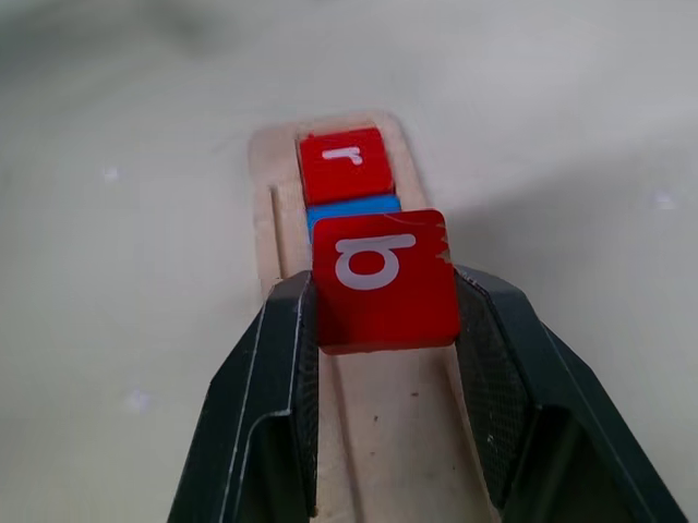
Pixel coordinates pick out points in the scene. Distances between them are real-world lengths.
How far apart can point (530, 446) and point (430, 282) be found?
0.041 m

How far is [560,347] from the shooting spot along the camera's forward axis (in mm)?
66

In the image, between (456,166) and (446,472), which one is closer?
(446,472)

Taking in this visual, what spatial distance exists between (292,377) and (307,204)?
94 mm

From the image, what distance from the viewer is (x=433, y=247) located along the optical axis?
0.100 meters

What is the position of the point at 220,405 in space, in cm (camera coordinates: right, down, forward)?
(-1.7, 2.1, 6.1)

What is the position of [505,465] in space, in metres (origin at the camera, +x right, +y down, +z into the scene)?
(0.025, 0.031, 0.065)

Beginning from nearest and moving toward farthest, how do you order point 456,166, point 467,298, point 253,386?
1. point 253,386
2. point 467,298
3. point 456,166

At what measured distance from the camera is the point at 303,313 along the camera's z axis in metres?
0.078

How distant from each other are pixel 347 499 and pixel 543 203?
10.9cm

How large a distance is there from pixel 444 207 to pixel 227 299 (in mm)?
77

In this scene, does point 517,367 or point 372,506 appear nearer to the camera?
point 517,367

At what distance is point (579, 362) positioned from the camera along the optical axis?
0.064 meters

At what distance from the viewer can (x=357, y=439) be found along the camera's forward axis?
0.108m

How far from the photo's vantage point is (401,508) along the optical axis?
100 mm

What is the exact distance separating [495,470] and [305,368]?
35mm

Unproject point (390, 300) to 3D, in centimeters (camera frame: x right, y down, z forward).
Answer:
(1.0, 0.9, 9.5)

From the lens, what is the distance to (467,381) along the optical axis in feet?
0.283

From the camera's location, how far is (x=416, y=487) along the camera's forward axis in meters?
0.102

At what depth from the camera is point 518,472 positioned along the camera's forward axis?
64mm

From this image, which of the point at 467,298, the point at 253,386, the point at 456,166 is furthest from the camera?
the point at 456,166

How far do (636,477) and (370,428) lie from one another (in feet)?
0.217
